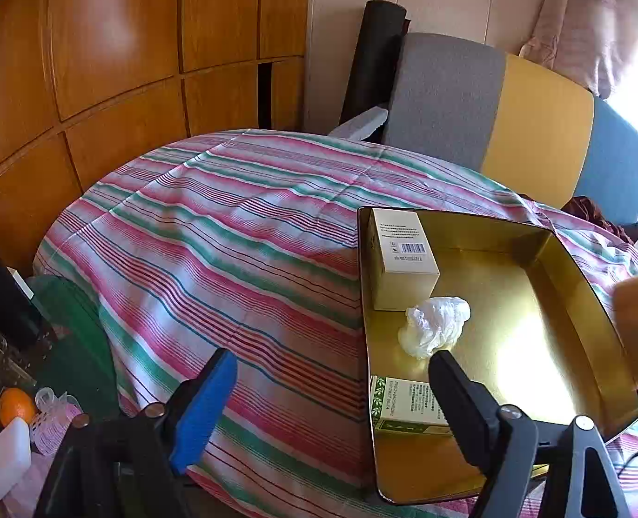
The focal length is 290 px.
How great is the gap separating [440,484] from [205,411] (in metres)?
0.177

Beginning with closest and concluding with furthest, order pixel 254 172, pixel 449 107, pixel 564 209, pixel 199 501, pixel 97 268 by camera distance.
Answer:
pixel 199 501
pixel 97 268
pixel 254 172
pixel 564 209
pixel 449 107

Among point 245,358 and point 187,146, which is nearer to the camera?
point 245,358

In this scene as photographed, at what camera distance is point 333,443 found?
0.172 meters

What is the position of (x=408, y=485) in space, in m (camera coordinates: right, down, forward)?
(0.061, 0.157, 0.145)

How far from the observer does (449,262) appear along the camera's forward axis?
0.312m

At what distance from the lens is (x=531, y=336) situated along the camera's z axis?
0.233 metres

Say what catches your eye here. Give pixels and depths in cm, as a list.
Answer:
- crumpled white wrapper (435, 327): 20.7 cm
- green-and-white box (405, 405): 16.0 cm
- gold metal tray (566, 273): 25.7 cm
- cream box (404, 256): 24.5 cm

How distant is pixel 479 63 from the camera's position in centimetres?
70.5

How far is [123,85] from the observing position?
48.3 centimetres

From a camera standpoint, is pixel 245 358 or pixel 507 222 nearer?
pixel 245 358

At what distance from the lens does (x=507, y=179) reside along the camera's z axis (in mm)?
828

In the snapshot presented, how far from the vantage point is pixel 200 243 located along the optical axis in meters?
0.322

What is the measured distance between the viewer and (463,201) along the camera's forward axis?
426mm

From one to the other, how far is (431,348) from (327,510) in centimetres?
14.8

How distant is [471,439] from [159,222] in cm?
41.5

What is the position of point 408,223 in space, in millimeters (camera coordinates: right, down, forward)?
(92, -37, 282)

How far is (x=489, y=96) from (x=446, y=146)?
259 millimetres
